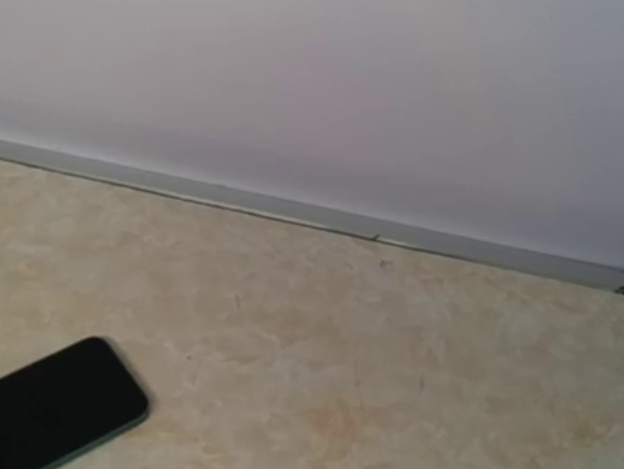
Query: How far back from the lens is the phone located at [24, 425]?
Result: about 43.0 centimetres
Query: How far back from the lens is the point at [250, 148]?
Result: about 60.2 centimetres
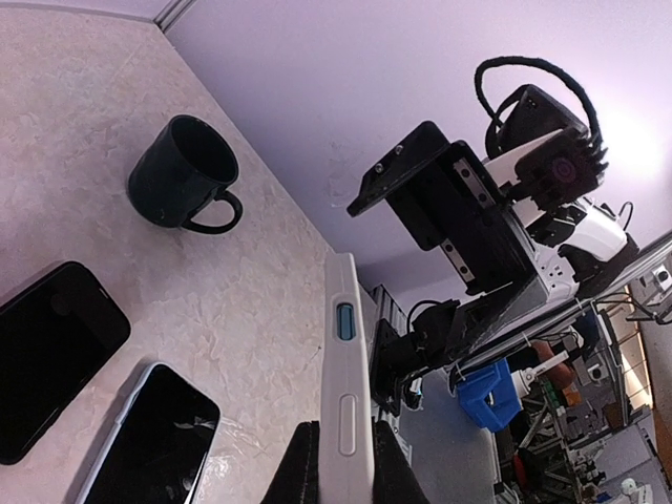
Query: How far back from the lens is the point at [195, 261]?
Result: about 37.0 centimetres
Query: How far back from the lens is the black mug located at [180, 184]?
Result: about 31.3 centimetres
